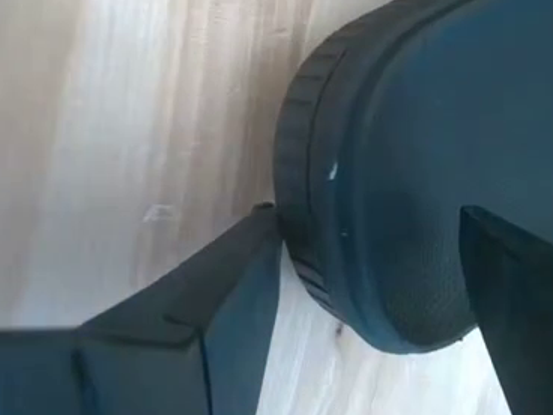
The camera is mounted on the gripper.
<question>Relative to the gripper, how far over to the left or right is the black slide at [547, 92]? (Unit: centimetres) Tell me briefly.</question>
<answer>4.8 cm right, roughly.</answer>
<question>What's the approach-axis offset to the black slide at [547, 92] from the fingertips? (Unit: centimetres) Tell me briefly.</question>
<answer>3.6 cm ahead.</answer>
